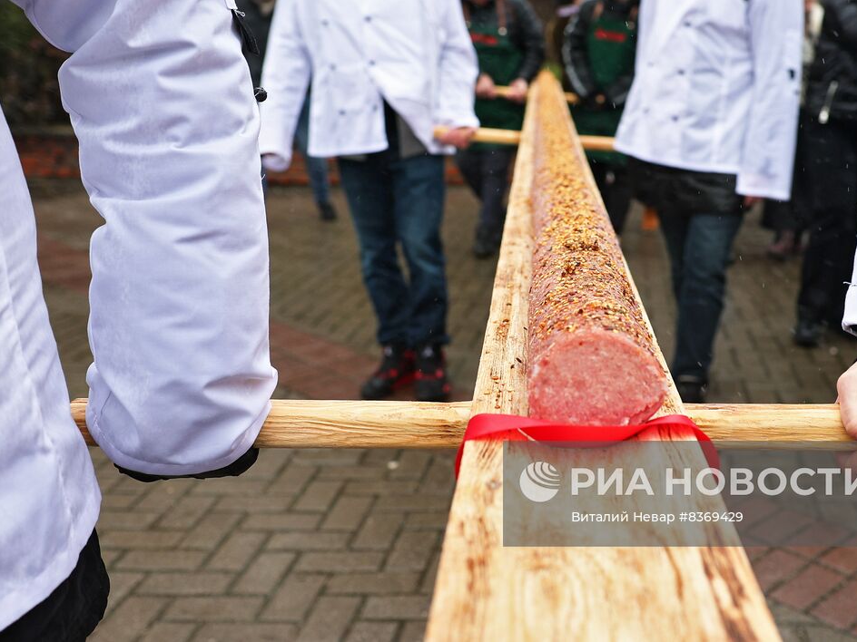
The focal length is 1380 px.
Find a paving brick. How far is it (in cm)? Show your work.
Pixel: (214, 607)
Opposite edges: (163, 610), (263, 606)
Size in pixels = √((263 - 163)² + (610 - 606)²) = 100 px
Physical size ≈ 19.5 cm
Depth = focal length · physical size / size in pixels = 1380 · 19.5 / 100 = 269.1 cm
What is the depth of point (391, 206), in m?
3.831
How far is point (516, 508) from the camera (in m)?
1.413
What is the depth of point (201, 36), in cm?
148.8
